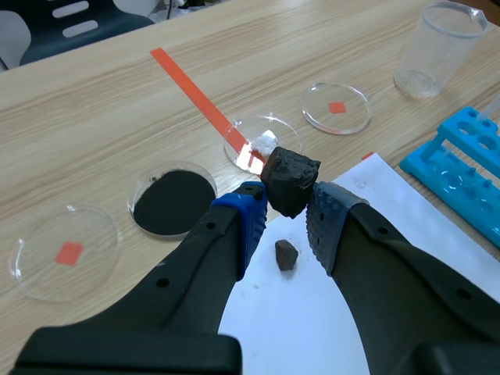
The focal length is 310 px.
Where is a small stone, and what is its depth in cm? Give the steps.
Pixel: (285, 254)
Edge pixels: (285, 240), (288, 270)
Span in the image = √((288 − 285)² + (270 − 240)²) = 30 px
Actual span ≈ 2.6 cm
Depth = focal length × actual span ÷ span in the image = 310 × 2.6 ÷ 30 = 26.9 cm
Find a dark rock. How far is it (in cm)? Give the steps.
Pixel: (290, 181)
Edge pixels: (276, 210), (298, 153)
Span in the image = √((298 − 276)² + (210 − 153)²) = 61 px
Actual span ≈ 2.8 cm
Depth = focal length × actual span ÷ span in the image = 310 × 2.8 ÷ 61 = 14.2 cm
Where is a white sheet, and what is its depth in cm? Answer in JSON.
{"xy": [269, 301], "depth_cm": 26.1}
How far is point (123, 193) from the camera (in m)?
0.309
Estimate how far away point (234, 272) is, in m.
0.120
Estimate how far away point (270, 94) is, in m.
0.402
